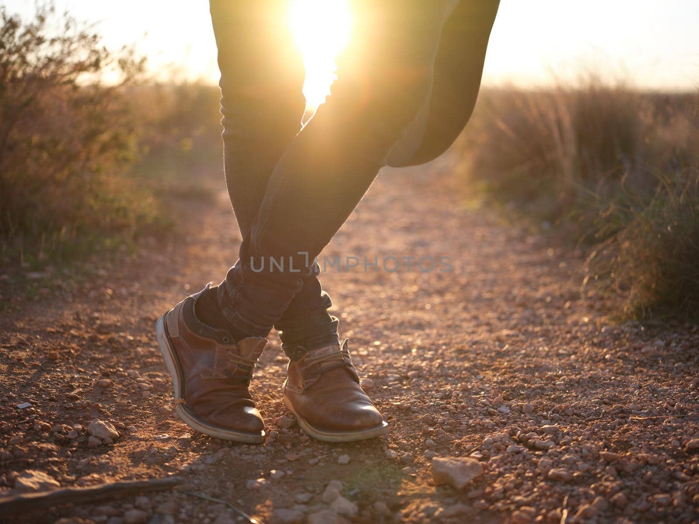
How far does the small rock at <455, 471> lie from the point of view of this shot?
about 3.8 ft

